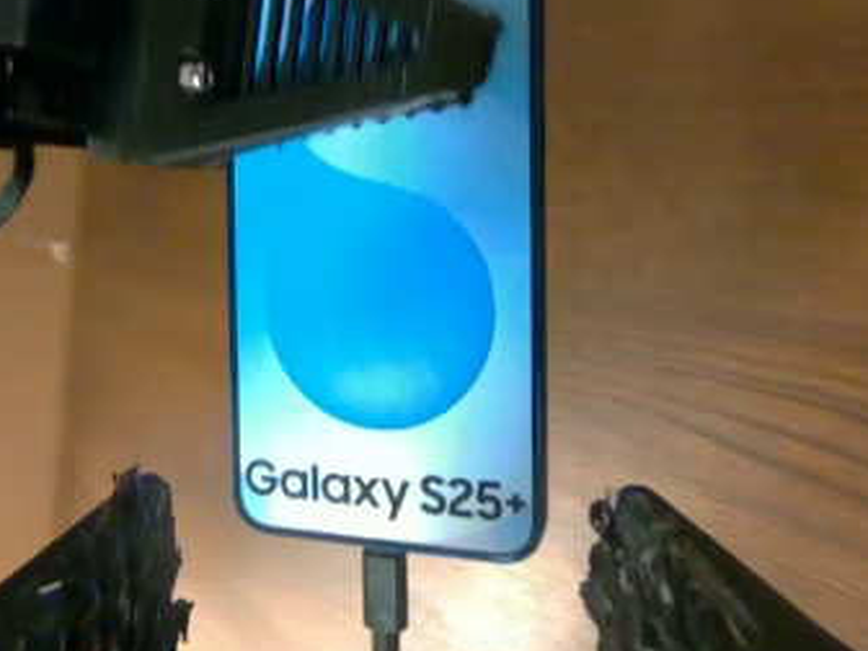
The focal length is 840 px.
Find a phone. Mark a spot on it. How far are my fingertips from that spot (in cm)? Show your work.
Where the fingertips would meet: pixel (396, 521), depth ≈ 9.5 cm
Phone: pixel (386, 213), depth ≈ 19.6 cm
Ahead = object depth - fingertip depth = 19.6 - 9.5 = 10.1 cm
Right of the fingertips ≈ -0.3 cm
Down from the fingertips ≈ -3.5 cm
Distance = √(ahead² + right² + down²) = √(10.1² + (-0.3)² + (-3.5)²) = 10.7 cm
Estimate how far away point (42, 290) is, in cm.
87.9
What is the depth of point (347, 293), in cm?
19.8
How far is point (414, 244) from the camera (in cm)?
19.3
